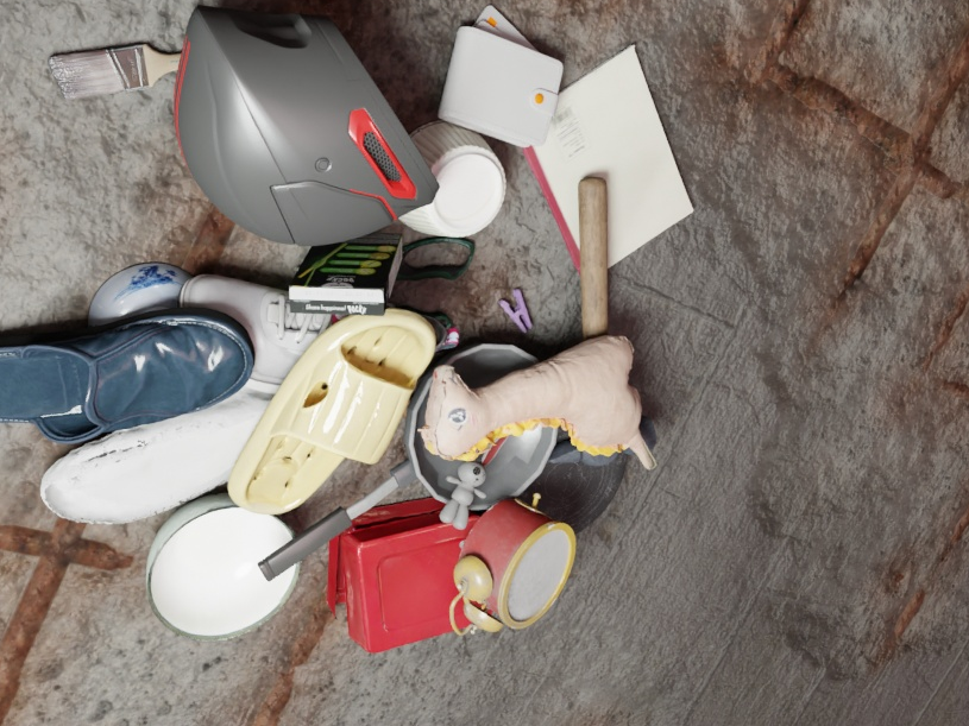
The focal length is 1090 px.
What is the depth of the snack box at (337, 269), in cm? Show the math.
Edges: (294, 275), (397, 274)
True size parallel to the image plane: about 9.3 cm
Size in pixels = sqrt((397 - 294)^2 + (275 - 274)^2) = 103 px
Distance = focal length * true size / size in pixels = 1090 * 9.3 / 103 = 98.4 cm
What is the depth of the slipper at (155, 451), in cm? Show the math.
Edges: (40, 491), (266, 406)
True size parallel to the image plane: about 22.7 cm
Size in pixels = sqrt((266 - 40)^2 + (491 - 406)^2) = 241 px
Distance = focal length * true size / size in pixels = 1090 * 22.7 / 241 = 102.7 cm
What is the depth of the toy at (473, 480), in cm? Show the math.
Edges: (488, 441), (452, 525)
True size parallel to the image plane: about 9.3 cm
Size in pixels = sqrt((488 - 452)^2 + (525 - 441)^2) = 91 px
Distance = focal length * true size / size in pixels = 1090 * 9.3 / 91 = 111.4 cm
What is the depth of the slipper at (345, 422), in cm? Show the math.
Edges: (399, 308), (275, 515)
True size parallel to the image plane: about 21.5 cm
Size in pixels = sqrt((399 - 275)^2 + (515 - 308)^2) = 241 px
Distance = focal length * true size / size in pixels = 1090 * 21.5 / 241 = 97.2 cm
